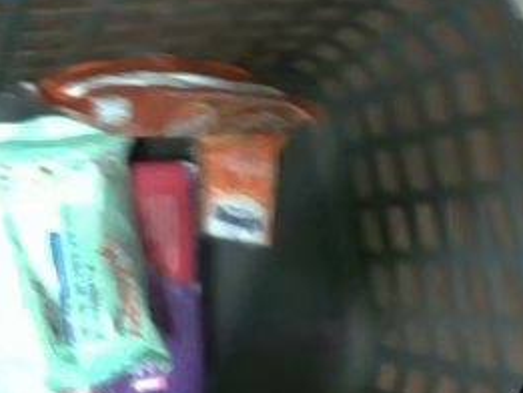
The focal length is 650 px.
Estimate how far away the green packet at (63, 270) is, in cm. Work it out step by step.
Physical span ≈ 13.3 cm
Edges: (34, 118), (87, 390)
Span in the image = √((87 − 34)² + (390 − 118)²) = 277 px
Depth = focal length × physical span ÷ span in the image = 650 × 13.3 ÷ 277 = 31.2 cm
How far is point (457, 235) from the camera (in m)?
0.358
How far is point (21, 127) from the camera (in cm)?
32.0
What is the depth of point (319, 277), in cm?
41.7
